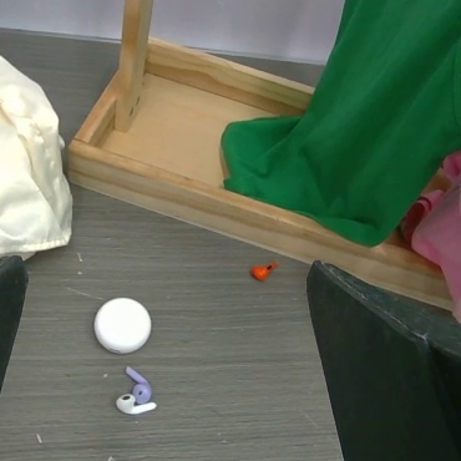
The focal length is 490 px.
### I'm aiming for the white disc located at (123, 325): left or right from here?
Pretty sure it's left.

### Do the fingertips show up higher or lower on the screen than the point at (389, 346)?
In the image, the fingertips appear higher than the point at (389, 346).

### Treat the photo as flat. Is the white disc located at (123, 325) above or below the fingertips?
In the photo, the white disc located at (123, 325) is below the fingertips.

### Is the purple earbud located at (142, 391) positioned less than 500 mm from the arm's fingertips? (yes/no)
yes

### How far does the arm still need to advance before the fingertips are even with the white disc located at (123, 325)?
Approx. 10.9 cm.

